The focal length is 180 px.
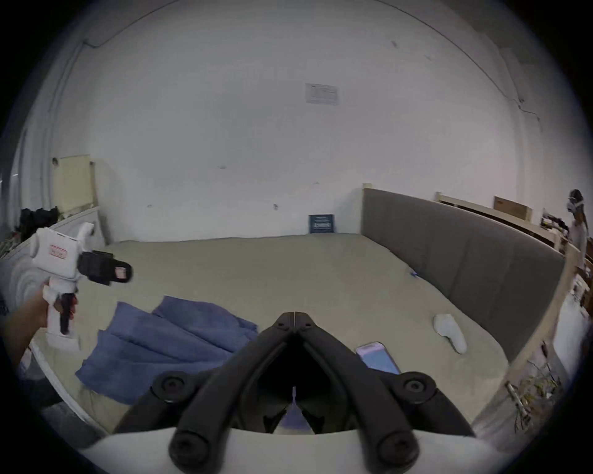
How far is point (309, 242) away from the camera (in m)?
1.008

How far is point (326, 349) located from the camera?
68mm

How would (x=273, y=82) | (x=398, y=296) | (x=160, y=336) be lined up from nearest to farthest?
(x=160, y=336), (x=398, y=296), (x=273, y=82)

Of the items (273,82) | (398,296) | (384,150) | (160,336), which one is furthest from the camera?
(384,150)

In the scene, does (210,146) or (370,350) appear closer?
(370,350)

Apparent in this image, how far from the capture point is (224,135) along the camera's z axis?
0.955m

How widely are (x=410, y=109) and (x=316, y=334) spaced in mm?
1717

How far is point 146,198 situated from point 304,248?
1.244 m

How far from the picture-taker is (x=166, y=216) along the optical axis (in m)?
1.064

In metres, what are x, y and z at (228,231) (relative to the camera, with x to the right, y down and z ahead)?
(-0.473, -0.041, 1.160)

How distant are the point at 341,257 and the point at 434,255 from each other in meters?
0.404

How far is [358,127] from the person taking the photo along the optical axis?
1.032m

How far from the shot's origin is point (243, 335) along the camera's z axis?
382mm

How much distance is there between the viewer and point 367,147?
3.559 feet

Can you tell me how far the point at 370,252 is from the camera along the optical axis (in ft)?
2.637

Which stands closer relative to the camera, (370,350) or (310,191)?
(370,350)

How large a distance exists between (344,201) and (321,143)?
432 millimetres

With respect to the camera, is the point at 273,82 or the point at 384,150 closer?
the point at 273,82

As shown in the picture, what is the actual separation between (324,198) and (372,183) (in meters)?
0.390

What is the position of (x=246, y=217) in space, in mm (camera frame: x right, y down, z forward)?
(-337, -137, 1147)

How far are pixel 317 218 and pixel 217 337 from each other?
3.239ft

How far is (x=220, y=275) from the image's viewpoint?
0.670m

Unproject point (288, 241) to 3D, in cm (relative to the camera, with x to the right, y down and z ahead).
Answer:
(-4.9, 2.4, 104.4)
